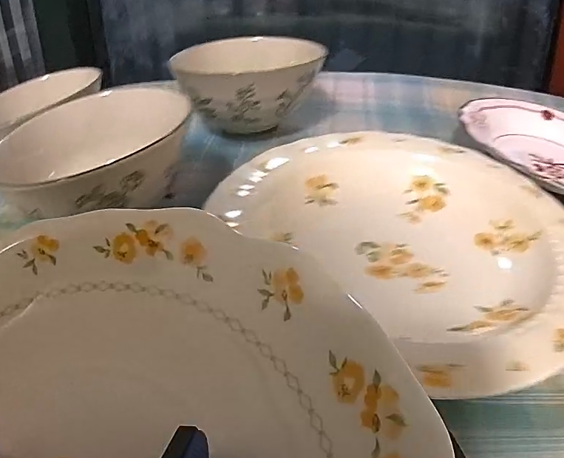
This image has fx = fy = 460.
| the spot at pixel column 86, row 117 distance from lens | 285 millimetres |
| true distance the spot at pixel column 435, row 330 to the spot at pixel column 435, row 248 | 63 millimetres |
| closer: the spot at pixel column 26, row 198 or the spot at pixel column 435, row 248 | The spot at pixel column 26, row 198 |
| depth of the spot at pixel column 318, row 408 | 107 millimetres |
